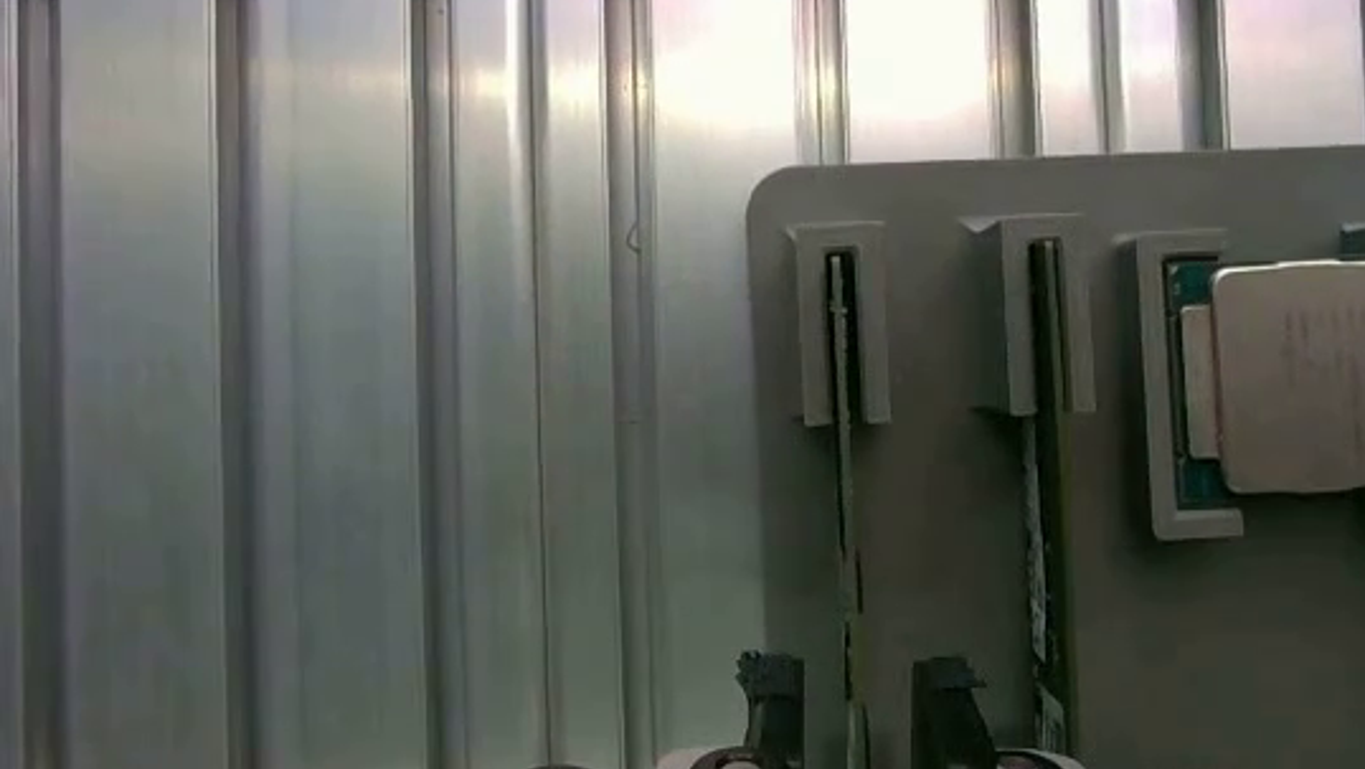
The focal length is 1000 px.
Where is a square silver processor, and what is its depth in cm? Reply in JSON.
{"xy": [1312, 374], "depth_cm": 18.5}
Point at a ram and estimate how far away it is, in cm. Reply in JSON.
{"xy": [846, 506], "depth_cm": 17.5}
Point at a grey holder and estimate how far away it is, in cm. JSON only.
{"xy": [1269, 683], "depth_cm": 19.6}
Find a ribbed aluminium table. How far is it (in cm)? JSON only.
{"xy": [381, 404], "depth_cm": 19.9}
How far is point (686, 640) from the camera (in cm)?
19.8
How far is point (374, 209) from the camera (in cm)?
20.0
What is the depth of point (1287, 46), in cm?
20.9
